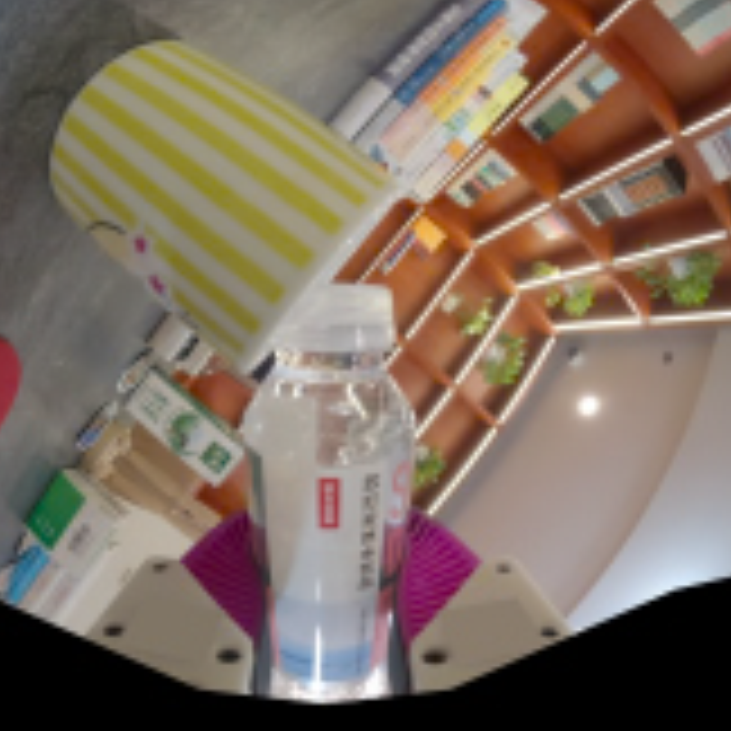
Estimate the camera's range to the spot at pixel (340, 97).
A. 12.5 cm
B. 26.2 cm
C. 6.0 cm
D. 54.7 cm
B
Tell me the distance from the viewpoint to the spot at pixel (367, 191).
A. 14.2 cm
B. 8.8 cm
B
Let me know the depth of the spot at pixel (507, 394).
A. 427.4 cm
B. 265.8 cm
B
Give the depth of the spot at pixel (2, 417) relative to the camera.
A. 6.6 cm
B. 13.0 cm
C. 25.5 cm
B
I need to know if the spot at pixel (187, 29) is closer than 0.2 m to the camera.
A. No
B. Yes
B
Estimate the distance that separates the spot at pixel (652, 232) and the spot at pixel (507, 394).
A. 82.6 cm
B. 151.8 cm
B
